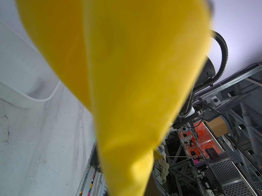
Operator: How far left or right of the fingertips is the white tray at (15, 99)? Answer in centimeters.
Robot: 29.4 left
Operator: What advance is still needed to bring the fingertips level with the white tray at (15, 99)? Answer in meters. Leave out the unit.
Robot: 0.195
